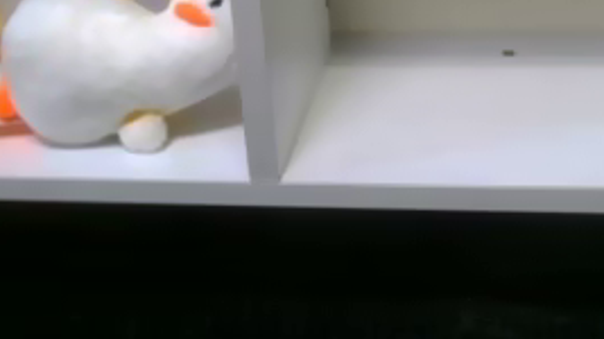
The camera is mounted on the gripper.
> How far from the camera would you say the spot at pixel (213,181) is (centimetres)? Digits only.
32.8
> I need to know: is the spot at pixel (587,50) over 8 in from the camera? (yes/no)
yes
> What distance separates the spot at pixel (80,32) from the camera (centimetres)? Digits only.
33.6
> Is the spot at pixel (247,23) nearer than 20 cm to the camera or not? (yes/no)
no
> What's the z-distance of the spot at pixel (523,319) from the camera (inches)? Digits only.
14.3
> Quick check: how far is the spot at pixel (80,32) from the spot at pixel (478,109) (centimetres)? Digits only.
19.7
